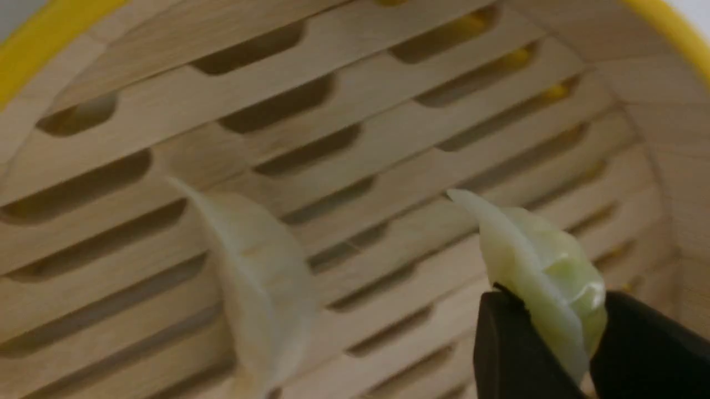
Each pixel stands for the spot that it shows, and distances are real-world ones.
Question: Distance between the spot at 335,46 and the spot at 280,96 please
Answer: About 20 mm apart.

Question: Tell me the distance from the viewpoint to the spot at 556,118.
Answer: 159 mm or so.

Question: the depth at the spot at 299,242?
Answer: Somewhere near 139 mm.

